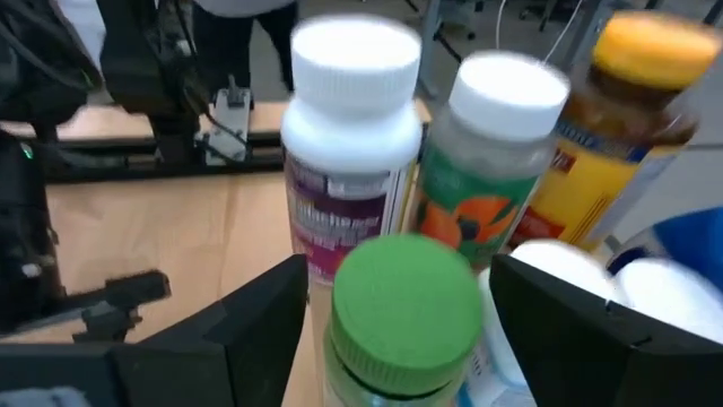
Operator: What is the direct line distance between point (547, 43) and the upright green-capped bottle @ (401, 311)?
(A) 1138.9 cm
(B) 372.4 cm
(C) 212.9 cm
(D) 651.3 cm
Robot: B
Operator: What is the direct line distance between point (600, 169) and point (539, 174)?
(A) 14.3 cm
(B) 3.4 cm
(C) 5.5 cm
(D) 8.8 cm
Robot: B
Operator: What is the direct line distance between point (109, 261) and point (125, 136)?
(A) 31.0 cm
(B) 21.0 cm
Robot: B
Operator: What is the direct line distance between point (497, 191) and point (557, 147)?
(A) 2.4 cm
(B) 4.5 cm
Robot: B
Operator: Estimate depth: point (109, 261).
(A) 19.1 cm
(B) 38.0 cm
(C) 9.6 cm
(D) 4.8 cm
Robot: B
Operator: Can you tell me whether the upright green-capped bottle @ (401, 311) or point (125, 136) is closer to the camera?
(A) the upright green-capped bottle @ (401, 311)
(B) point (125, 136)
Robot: A
